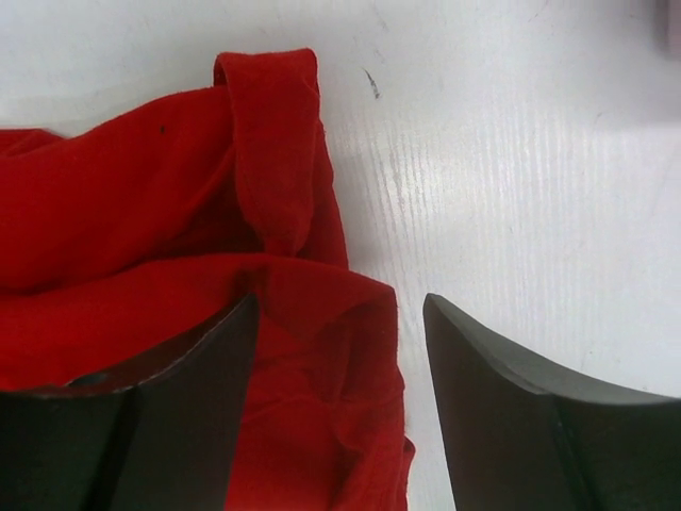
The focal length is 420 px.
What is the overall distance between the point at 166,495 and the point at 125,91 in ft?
0.537

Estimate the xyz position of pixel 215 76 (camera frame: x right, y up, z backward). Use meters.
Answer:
(-0.048, 0.071, -0.158)

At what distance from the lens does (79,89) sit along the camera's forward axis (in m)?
0.174

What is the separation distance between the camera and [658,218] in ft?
0.689

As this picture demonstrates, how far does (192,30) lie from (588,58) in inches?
6.99

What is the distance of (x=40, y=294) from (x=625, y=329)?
0.280 metres

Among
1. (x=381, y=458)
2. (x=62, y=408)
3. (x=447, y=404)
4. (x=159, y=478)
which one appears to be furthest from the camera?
(x=381, y=458)

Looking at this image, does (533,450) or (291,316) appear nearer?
(533,450)

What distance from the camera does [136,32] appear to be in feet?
0.563

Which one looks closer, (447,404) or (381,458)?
(447,404)

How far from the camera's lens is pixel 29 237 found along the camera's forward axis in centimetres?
15.3

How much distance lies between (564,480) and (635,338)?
0.208m

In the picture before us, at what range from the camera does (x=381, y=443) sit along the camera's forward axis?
0.169m

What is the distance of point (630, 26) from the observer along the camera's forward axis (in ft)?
0.616

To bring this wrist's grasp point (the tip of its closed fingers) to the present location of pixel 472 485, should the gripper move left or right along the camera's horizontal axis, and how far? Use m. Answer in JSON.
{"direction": "right", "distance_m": 0.032}

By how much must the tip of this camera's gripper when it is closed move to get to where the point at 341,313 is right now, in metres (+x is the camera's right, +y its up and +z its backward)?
(0.001, -0.003, -0.010)

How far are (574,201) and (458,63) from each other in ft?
0.289

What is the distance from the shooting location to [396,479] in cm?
18.1

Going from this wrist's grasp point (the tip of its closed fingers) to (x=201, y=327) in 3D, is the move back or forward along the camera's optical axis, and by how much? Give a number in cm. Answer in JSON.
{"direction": "back", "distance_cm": 3.9}

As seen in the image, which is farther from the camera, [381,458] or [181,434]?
[381,458]

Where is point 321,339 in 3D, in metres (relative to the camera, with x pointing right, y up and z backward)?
(-0.008, -0.032, -0.169)

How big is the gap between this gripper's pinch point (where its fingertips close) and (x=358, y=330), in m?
0.019

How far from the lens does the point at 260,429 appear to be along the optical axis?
185mm

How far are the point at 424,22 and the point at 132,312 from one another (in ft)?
0.566

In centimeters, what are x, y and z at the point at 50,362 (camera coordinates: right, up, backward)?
(-12.0, -4.2, -17.0)

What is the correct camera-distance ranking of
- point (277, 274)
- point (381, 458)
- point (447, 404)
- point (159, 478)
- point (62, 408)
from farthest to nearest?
point (381, 458)
point (277, 274)
point (447, 404)
point (159, 478)
point (62, 408)

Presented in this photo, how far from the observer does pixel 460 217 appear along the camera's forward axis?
0.200 metres
